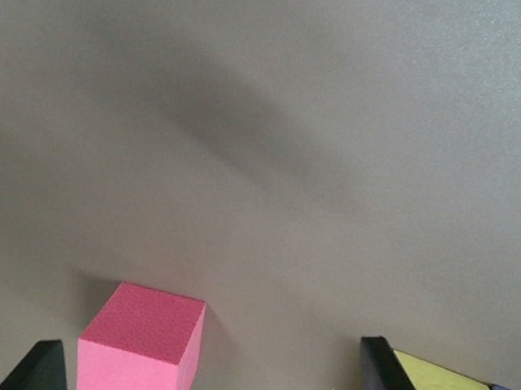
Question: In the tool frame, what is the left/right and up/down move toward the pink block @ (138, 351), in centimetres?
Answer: 4.7 cm left / 5.4 cm down

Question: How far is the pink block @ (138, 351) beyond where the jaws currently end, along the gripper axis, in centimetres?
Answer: 10.1 cm

